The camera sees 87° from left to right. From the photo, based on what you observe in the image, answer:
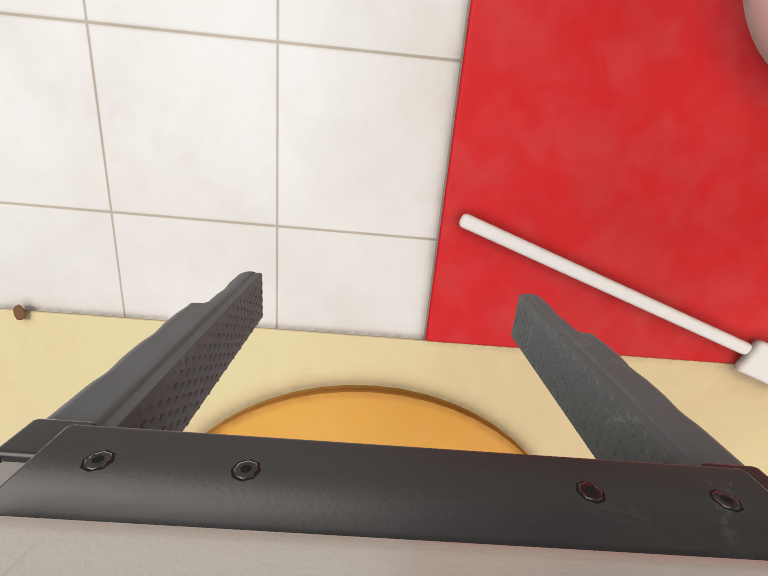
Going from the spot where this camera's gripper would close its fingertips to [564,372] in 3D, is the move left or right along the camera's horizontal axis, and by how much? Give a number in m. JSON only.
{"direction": "right", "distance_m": 0.065}

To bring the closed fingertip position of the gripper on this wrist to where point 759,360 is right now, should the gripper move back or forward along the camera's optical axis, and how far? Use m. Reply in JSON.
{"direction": "forward", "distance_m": 0.228}

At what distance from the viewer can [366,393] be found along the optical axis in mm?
449

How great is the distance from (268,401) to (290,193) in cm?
23.0

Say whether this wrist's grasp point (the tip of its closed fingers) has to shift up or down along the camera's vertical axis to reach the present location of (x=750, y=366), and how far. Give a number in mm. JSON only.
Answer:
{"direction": "down", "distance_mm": 76}

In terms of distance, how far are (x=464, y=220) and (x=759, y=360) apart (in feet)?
1.178

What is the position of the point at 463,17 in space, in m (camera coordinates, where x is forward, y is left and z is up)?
(0.346, -0.068, 0.230)

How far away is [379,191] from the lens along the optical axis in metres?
0.393

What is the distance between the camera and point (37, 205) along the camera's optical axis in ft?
1.288

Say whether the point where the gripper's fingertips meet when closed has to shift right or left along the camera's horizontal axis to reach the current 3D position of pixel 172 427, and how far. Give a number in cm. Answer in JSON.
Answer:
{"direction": "left", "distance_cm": 6.3}

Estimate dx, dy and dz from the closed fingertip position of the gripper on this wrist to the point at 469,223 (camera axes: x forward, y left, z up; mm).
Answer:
(177, -78, 70)

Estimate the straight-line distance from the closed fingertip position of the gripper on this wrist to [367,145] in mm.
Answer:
223

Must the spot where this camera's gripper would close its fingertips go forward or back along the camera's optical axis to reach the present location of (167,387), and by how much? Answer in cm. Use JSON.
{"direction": "back", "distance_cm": 9.6}

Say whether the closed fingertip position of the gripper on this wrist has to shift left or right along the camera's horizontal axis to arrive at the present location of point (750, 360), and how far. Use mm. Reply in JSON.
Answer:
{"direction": "right", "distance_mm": 390}

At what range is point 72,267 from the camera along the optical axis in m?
0.413

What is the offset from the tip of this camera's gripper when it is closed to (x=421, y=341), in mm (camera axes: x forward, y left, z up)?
(232, -37, -49)

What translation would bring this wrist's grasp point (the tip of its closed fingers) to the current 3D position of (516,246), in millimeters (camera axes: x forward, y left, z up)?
(185, -125, 49)

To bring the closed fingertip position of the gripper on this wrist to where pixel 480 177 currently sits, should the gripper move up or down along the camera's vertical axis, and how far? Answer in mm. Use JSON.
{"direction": "up", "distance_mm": 112}

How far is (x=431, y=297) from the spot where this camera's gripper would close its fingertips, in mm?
218
